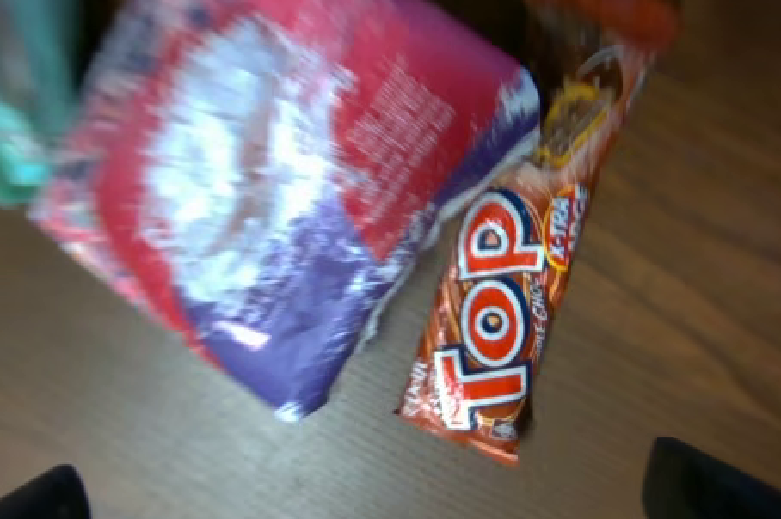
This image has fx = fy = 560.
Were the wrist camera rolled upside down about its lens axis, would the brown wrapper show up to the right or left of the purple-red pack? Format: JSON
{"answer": "left"}
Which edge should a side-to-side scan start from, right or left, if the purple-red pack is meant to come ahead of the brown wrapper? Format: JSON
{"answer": "left"}
